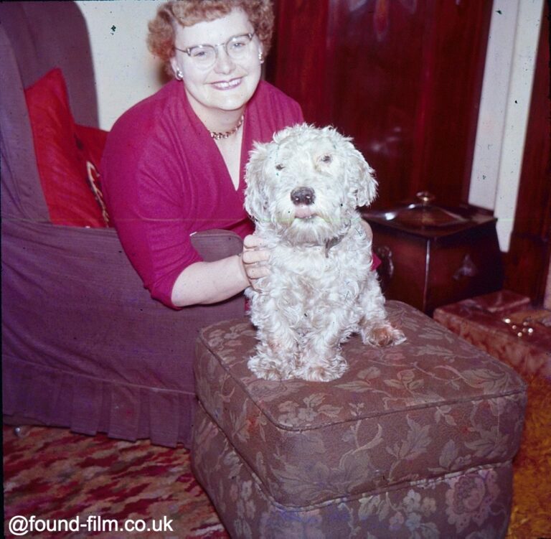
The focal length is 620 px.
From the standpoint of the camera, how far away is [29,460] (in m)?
2.48

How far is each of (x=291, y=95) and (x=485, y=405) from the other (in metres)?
1.64

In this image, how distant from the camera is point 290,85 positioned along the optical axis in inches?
109

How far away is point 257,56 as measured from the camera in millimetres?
2072

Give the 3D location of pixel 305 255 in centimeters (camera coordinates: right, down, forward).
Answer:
(8, -4, 174)

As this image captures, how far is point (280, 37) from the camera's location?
102 inches

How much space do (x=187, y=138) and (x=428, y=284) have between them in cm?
144

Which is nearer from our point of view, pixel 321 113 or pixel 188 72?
pixel 188 72

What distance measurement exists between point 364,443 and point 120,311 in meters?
1.08

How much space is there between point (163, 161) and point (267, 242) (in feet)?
1.64

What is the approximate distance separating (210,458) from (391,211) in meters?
1.60

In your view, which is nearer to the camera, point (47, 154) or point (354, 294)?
point (354, 294)

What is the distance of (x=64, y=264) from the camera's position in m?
2.30

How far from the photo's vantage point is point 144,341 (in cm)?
230

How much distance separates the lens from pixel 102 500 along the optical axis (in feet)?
7.34

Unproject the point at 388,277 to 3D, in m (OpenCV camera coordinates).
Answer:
(0.56, 0.04, 3.07)

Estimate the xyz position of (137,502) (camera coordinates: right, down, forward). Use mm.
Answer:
(-498, 838, 2229)

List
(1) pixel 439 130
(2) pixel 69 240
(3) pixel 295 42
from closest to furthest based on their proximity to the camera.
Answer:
(2) pixel 69 240 < (3) pixel 295 42 < (1) pixel 439 130

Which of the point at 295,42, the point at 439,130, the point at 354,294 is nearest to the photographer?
the point at 354,294

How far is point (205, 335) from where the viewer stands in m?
2.05

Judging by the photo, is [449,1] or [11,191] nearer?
[11,191]

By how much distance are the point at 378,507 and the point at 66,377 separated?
4.57ft

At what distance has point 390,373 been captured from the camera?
178 cm
